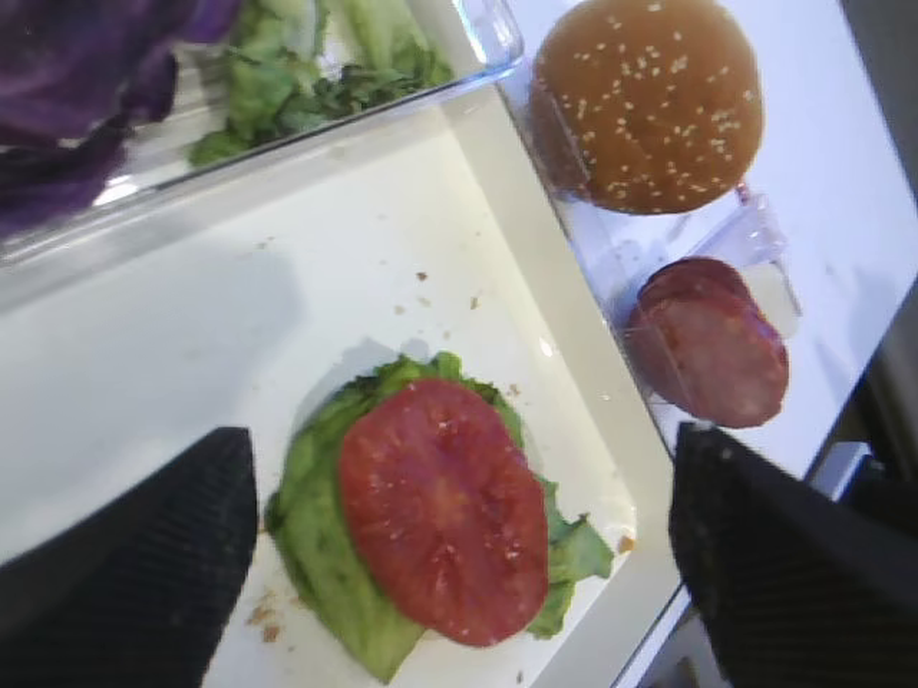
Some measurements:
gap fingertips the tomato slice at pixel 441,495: 3.6 inches.
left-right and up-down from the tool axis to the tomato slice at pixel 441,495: 0.2 inches to the left, then 2.2 inches down.
